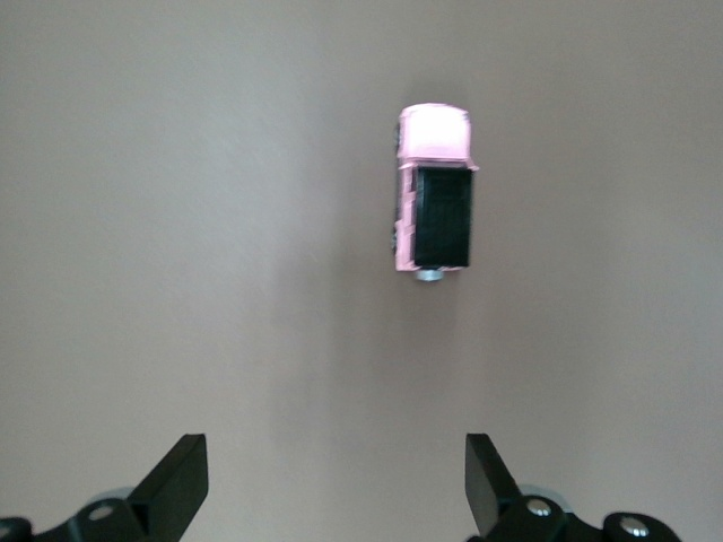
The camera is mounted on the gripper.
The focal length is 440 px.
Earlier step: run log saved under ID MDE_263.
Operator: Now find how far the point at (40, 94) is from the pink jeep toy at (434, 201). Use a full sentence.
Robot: The vector from the pink jeep toy at (434, 201) to the point at (40, 94) has a length of 292 mm.
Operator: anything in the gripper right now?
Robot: No, the jaws are open and not holding anything.
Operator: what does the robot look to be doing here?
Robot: Probably approaching something to grasp
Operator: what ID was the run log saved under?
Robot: The run log was saved under MDE_263.
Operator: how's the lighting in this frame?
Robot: Dim and soft, slight glare
